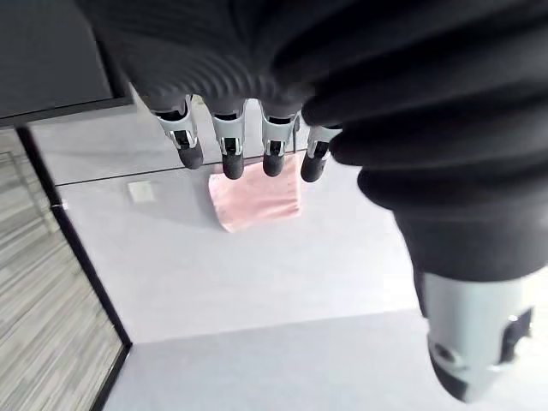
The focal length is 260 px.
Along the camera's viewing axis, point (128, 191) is 102.2 cm out.
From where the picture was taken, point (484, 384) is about 15.2 cm away.
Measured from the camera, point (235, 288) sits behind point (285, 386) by 21.7 cm.
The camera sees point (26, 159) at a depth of 90.2 cm.
